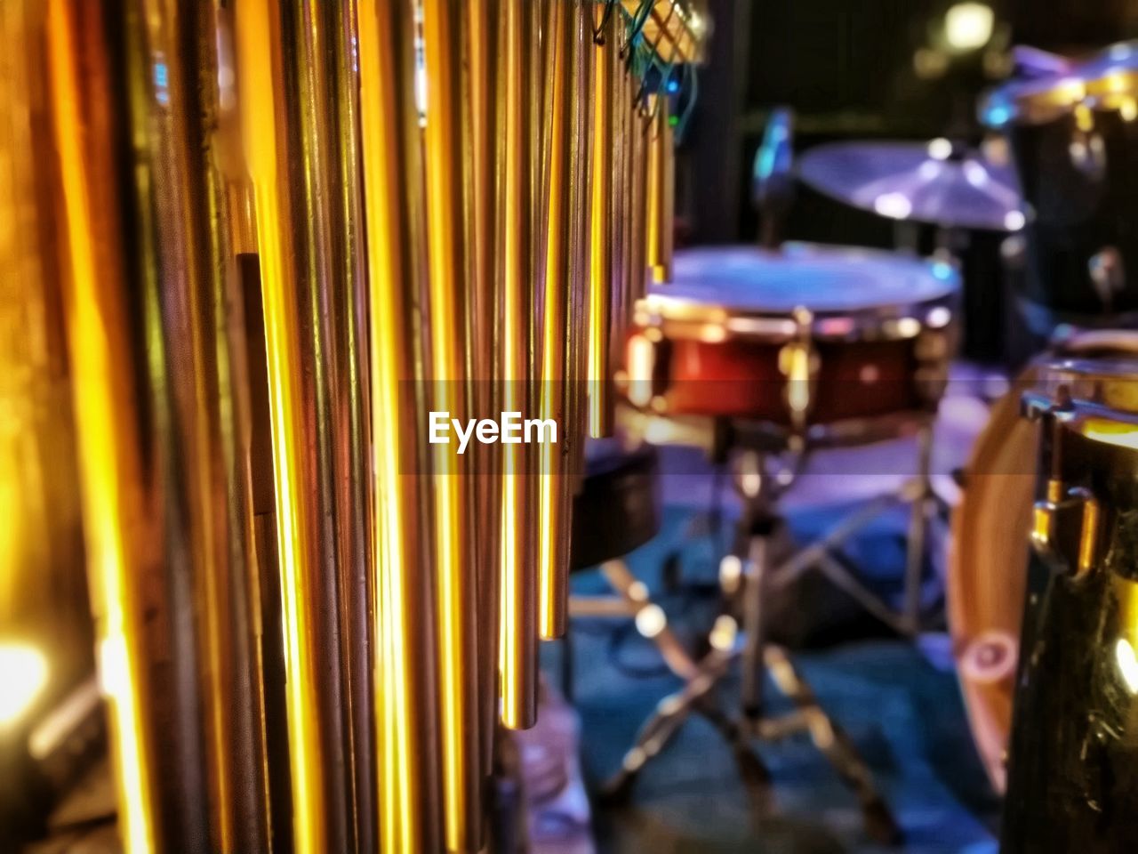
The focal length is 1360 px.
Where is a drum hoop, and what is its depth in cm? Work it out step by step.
Location: (785, 324)
Edges: (635, 321), (951, 321)
Size in the image = 951 − 635 = 316 px
Real size ≈ 34.5 cm
Depth = focal length × real size ÷ size in the image = 1360 × 34.5 ÷ 316 = 148.5 cm
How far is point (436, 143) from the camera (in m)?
0.82
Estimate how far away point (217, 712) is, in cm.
77.1
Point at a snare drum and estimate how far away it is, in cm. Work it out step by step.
Location: (792, 334)
Edges: (629, 346), (951, 326)
Size in the image = √((951 − 629)² + (346 − 326)²) = 323 px
Real size ≈ 35.9 cm
Depth = focal length × real size ÷ size in the image = 1360 × 35.9 ÷ 323 = 151.2 cm
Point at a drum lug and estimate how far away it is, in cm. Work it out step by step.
Location: (1061, 500)
Edges: (1045, 395), (1074, 576)
Size in the image = √((1074 − 1045)² + (576 − 395)²) = 183 px
Real size ≈ 14.0 cm
Depth = focal length × real size ÷ size in the image = 1360 × 14.0 ÷ 183 = 104.0 cm
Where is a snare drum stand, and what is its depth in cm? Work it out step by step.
Location: (756, 670)
Edges: (739, 458), (766, 813)
Size in the image = √((766 − 739)² + (813 − 458)²) = 356 px
Real size ≈ 42.7 cm
Depth = focal length × real size ÷ size in the image = 1360 × 42.7 ÷ 356 = 163.1 cm
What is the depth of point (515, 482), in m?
0.93
